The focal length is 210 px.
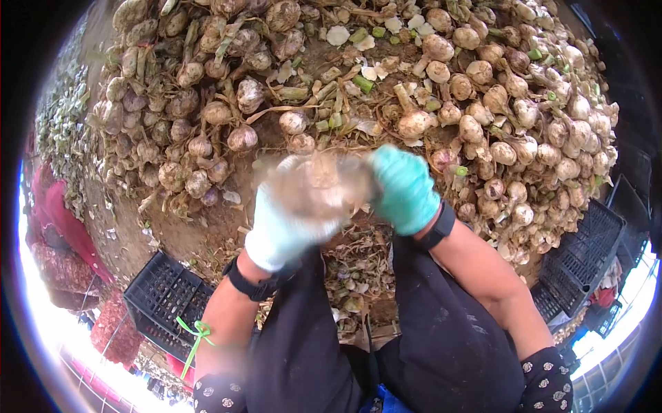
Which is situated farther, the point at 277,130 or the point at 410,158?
the point at 277,130

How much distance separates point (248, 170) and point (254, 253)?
24.2cm

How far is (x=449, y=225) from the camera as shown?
232 millimetres

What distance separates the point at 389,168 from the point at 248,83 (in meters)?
0.256

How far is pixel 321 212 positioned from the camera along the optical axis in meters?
0.168

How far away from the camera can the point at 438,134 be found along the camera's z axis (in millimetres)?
361

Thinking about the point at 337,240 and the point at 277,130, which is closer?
the point at 277,130

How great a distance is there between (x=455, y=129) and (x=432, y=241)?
254 millimetres

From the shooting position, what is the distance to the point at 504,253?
462 mm

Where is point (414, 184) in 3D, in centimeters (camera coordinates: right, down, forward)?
(7.2, -2.2, 20.2)

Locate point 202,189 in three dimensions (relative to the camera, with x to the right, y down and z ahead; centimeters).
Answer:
(-26.0, -3.1, 32.7)

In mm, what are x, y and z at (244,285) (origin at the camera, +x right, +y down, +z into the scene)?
(-105, 84, 197)

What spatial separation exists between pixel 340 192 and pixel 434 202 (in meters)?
0.122

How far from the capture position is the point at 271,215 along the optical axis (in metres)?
0.174

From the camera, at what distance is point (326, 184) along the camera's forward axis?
0.179 m

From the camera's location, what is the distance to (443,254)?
239 millimetres

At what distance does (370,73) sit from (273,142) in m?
0.213

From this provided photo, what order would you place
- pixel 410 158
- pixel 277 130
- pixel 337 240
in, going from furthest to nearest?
pixel 337 240 → pixel 277 130 → pixel 410 158

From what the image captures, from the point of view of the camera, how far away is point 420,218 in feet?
0.731

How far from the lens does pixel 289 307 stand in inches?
8.87

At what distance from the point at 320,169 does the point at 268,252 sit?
88 millimetres

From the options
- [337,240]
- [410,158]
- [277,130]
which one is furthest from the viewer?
[337,240]
